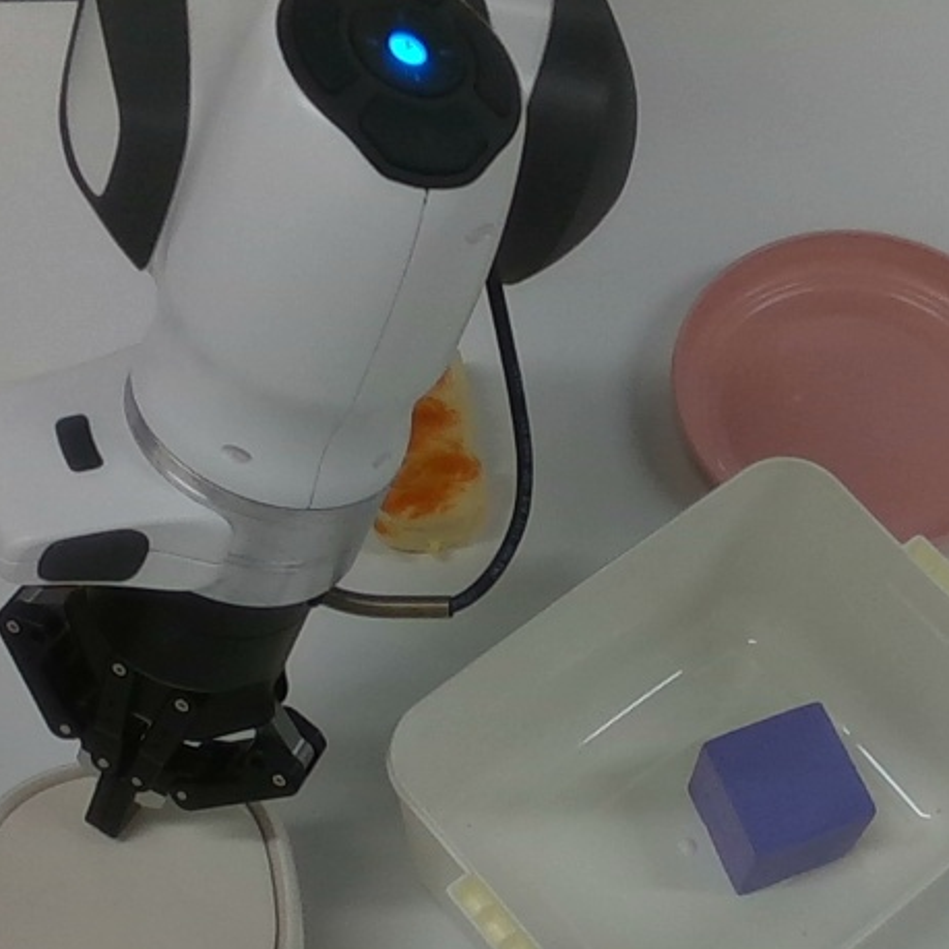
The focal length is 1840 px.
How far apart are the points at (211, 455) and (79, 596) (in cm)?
13.3
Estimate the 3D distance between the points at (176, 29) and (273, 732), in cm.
24.8
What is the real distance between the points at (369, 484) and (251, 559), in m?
0.04
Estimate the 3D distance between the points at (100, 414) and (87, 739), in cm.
17.1
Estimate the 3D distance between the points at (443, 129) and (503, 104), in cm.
2.3
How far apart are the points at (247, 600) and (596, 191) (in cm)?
17.2
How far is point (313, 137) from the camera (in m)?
0.46
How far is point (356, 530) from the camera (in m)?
0.57
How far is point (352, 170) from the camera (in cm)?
45.9
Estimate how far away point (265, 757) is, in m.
0.67
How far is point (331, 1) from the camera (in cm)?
47.0
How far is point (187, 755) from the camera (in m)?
0.70
